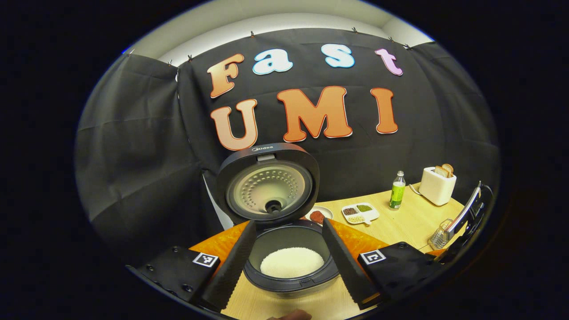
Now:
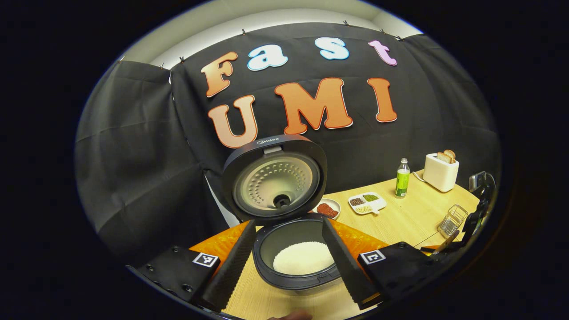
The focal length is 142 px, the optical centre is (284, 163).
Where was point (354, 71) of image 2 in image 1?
[358, 80]
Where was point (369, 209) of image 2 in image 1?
[361, 219]
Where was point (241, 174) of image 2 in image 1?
[235, 178]
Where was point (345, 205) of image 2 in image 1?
[338, 213]
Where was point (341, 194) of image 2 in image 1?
[335, 202]
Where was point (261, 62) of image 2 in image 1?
[266, 67]
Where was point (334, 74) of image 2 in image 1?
[337, 82]
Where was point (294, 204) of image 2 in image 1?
[285, 210]
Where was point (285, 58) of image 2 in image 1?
[290, 64]
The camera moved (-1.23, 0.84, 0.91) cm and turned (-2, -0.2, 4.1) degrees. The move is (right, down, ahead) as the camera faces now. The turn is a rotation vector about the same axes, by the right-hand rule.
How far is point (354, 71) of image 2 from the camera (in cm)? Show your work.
Match in image 1: (358, 80)
Lens distortion: too large to triangulate
Depth ≈ 55.5 cm
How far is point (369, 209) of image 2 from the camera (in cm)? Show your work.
Match in image 1: (361, 219)
Lens distortion: too large to triangulate
Depth ≈ 50.1 cm
